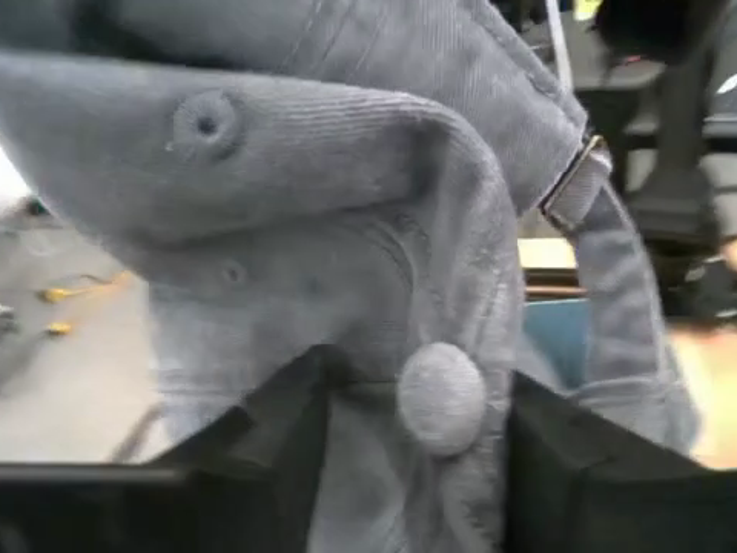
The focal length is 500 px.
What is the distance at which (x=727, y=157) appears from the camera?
2.890ft

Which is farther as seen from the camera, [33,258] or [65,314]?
[33,258]

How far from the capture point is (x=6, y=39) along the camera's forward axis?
3.26 inches

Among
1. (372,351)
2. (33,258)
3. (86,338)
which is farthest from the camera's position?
(33,258)

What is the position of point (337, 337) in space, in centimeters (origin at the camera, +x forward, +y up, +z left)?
(10.3, -1.3, 0.7)

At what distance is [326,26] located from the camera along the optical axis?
0.279ft

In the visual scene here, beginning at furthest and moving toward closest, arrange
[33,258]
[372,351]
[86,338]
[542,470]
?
[33,258] → [86,338] → [372,351] → [542,470]

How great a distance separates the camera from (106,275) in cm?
338.5

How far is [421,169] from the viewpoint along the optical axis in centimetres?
9.0

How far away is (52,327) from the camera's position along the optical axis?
9.552 feet

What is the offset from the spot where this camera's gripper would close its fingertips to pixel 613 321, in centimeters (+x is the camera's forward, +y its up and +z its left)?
(2.5, 0.8, -6.0)

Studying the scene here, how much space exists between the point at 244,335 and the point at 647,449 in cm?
7.6

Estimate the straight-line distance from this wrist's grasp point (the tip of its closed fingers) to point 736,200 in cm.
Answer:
88.3

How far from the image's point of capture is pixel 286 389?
0.080m

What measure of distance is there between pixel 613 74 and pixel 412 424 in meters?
1.040

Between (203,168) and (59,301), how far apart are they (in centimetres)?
372.2

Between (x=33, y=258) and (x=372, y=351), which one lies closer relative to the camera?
(x=372, y=351)

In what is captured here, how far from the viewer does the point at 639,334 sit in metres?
0.133

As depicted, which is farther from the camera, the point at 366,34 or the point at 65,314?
the point at 65,314

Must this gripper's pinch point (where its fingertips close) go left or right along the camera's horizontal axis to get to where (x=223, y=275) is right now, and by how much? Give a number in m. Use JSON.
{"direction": "left", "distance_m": 0.037}

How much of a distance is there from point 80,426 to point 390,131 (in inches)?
97.52

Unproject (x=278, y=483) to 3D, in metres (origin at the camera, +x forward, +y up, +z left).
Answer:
(0.059, -0.025, 0.011)

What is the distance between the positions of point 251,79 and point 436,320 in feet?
0.169

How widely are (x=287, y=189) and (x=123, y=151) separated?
2.9cm

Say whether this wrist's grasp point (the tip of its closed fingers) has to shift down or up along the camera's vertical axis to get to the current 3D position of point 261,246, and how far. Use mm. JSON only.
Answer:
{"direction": "up", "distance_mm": 26}

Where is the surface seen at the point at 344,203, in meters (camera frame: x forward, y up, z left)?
(0.093, 0.014, 0.005)

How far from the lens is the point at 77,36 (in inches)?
3.43
